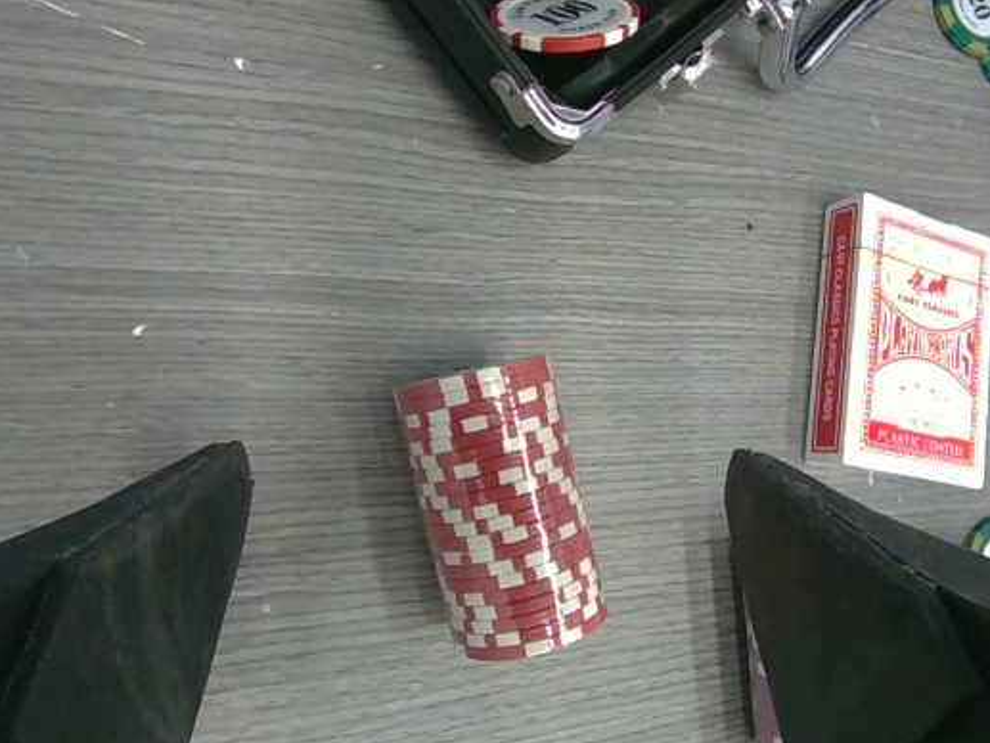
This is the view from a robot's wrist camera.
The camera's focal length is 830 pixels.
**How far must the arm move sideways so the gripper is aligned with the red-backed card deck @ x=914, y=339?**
right by 5.6 inches

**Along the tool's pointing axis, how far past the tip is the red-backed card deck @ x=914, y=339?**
4.0 inches

